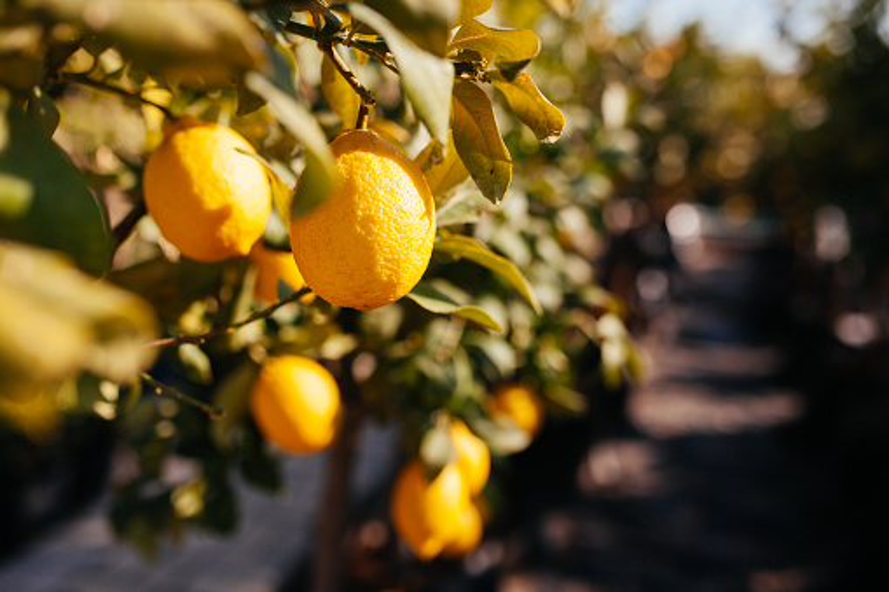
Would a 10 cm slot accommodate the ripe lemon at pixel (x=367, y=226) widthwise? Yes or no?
Yes.
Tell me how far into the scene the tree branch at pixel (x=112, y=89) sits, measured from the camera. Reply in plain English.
It's roughly 45 cm from the lens.
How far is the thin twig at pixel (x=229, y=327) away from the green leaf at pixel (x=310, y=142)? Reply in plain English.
Around 21 cm.
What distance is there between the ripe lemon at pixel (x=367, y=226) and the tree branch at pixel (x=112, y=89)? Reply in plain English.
Close to 17 cm.
